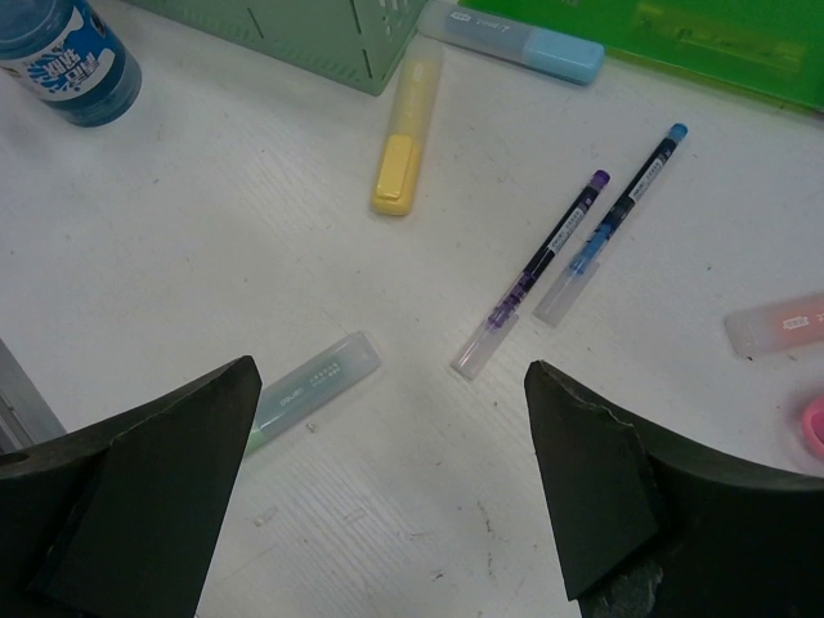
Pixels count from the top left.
Going by the photo, to move the blue pen seen at (576,276) to where the mint-green highlighter seen at (344,363) is, would you go right or left?
Answer: left
To bring the purple pen seen at (496,327) to the mint-green highlighter seen at (344,363), should the robot move it toward the left or the right side of the image?
Answer: left
The blue pen seen at (576,276) stays where it is. Does the light-blue highlighter seen at (564,57) need to move up or down in the image to get there?
Answer: down
